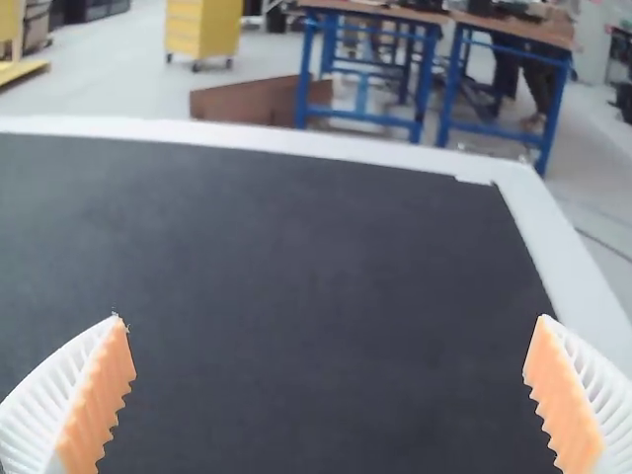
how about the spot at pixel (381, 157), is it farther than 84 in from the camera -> Nope
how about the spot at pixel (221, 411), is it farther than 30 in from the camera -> Nope
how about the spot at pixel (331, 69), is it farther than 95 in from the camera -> Yep
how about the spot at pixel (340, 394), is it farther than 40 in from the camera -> Nope
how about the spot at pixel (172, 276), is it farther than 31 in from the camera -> Nope
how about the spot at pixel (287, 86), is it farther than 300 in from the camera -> Nope
